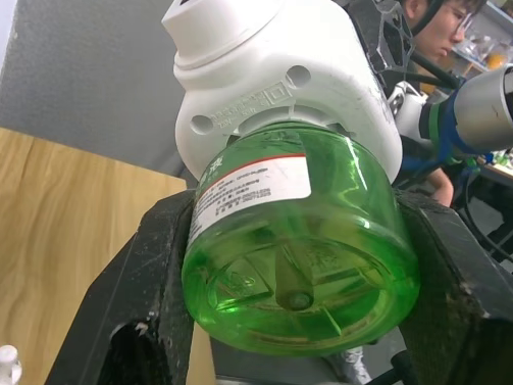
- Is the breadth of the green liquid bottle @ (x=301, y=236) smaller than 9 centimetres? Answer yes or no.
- yes
